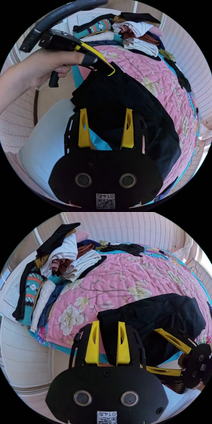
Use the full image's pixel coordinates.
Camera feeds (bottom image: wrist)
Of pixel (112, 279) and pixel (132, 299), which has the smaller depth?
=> pixel (132, 299)
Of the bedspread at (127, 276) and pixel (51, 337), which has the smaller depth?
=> pixel (51, 337)
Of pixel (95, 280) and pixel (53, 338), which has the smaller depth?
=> pixel (53, 338)
